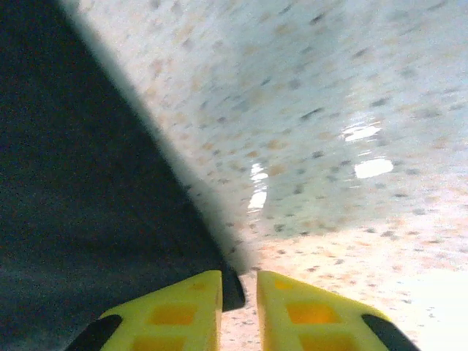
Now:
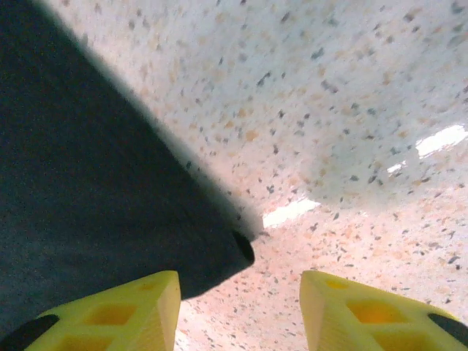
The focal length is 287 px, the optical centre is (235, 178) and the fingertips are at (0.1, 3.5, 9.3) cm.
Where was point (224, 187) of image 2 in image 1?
[226, 219]
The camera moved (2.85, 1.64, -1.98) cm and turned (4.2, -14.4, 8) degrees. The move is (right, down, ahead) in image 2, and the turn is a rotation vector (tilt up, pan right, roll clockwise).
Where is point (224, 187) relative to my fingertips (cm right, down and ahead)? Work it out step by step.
In image 1: (226, 219)
Lens distortion: small
With the camera's turn undone = (226, 219) rotated by (-4.2, 14.4, -8) degrees = (307, 238)
Parallax in x = 307 - 224 = 83 px
Pixels from centre = 307 - 235 = 72 px
Depth = (focal length * move right - pixels from centre * move ahead) / parallax = (287 * 2.85 - 72 * (-1.98)) / 83 = (817.95 - (-142.56)) / 83 = 960.51 / 83 = 11.6 cm
Right of the camera = (x - centre x) * depth / focal length = (224 - 235) * 11.6 / 287 = -0.4 cm
Down from the camera = (y - centre y) * depth / focal length = (187 - 178) * 11.6 / 287 = 0.4 cm
From the fingertips = (right, down, depth) - fingertips = (-0.4, 0.4, 11.6) - (0.1, 3.5, 9.3) = (-0.5, -3.1, 2.3) cm
Between the fingers? no
